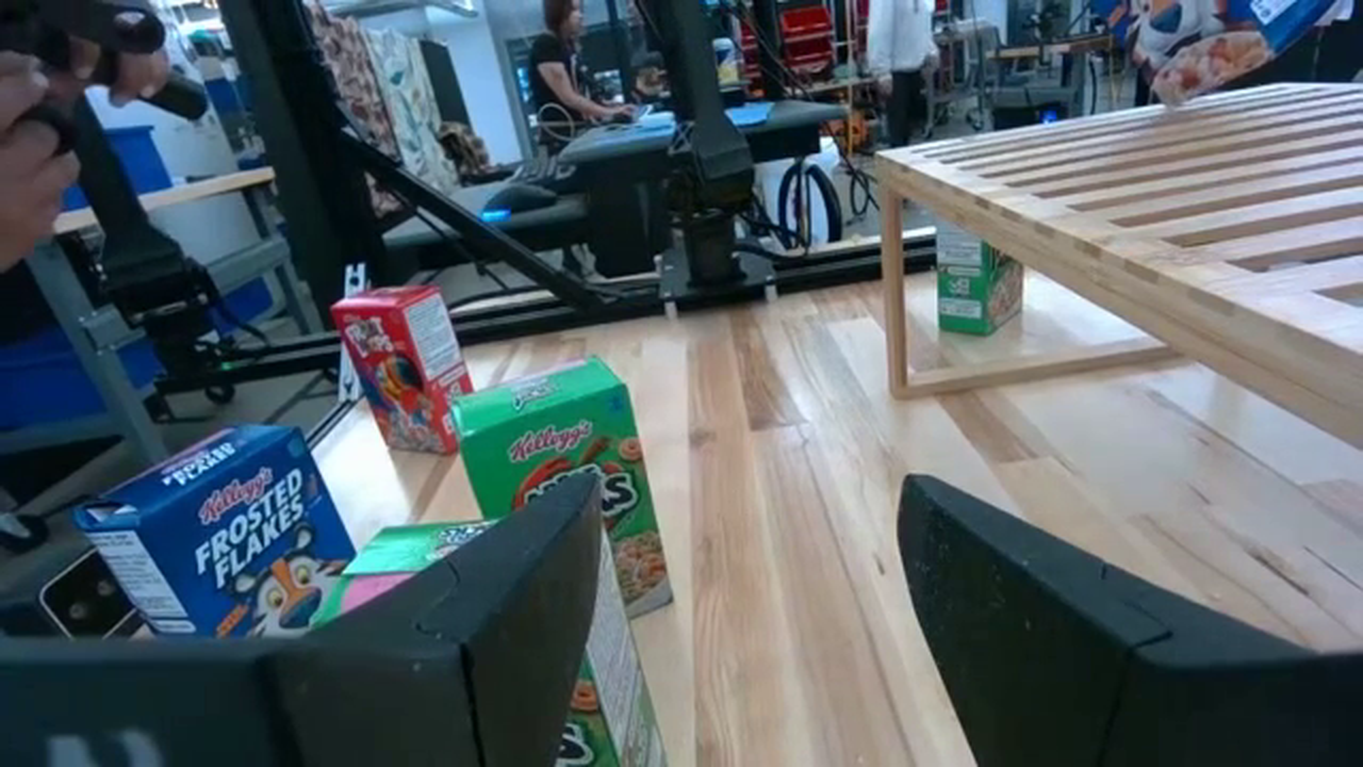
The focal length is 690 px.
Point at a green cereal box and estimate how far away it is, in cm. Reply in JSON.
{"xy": [976, 273], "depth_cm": 55.7}
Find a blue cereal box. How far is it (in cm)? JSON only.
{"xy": [220, 535], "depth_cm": 27.8}
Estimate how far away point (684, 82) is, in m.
0.665
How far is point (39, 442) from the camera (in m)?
1.750
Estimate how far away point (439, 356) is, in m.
0.525
